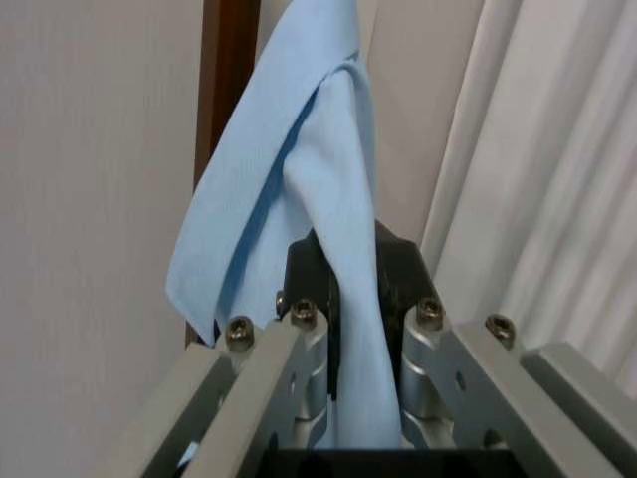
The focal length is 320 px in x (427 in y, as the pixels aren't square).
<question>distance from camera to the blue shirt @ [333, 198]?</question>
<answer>12.6 centimeters</answer>
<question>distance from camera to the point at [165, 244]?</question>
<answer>36.6 centimeters</answer>
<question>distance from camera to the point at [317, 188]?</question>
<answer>13.1 centimeters</answer>
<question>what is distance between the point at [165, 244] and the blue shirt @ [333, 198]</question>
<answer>29.8 centimeters</answer>
